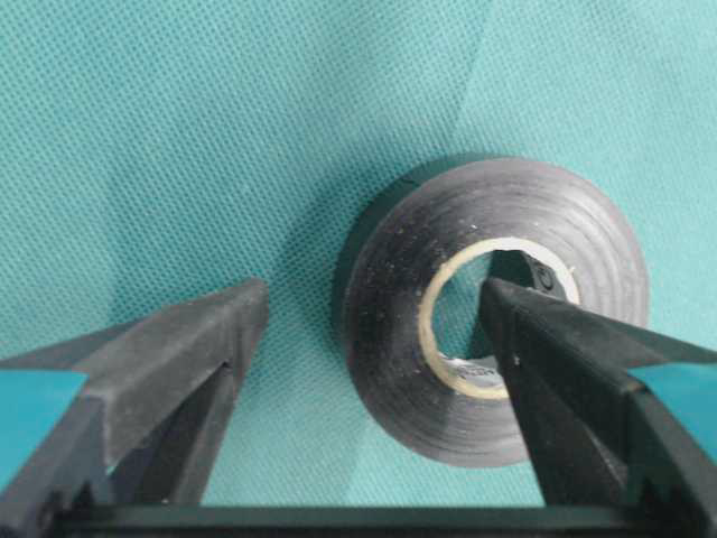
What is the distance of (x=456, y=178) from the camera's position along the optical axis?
149mm

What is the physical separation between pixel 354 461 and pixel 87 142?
9.8cm

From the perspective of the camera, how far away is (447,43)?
16.0cm

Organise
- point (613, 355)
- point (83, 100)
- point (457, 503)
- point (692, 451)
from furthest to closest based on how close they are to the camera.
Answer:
1. point (457, 503)
2. point (83, 100)
3. point (613, 355)
4. point (692, 451)

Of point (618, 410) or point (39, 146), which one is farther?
point (39, 146)

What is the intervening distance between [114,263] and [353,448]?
7.3 cm

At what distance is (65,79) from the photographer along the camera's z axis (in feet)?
0.485

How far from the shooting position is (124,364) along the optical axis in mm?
101

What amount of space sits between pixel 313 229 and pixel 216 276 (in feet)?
0.080

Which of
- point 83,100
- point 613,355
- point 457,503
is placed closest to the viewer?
point 613,355

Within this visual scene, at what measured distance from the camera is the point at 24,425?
89 millimetres

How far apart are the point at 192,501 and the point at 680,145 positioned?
0.461 feet

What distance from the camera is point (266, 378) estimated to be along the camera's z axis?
0.556 feet

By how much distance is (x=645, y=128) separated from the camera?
0.569 feet

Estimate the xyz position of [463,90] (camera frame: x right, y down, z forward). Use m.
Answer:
(0.027, -0.040, 0.163)

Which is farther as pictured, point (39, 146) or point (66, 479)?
point (39, 146)

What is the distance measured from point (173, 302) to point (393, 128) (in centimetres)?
6.4

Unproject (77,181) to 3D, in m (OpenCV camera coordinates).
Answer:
(-0.057, -0.018, 0.152)

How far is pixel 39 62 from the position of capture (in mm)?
146

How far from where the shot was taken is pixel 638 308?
6.40 inches

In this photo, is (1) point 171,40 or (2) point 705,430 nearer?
(2) point 705,430

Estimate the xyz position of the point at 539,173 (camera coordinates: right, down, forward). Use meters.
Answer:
(0.041, -0.019, 0.151)

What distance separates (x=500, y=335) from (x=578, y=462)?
1.27 inches
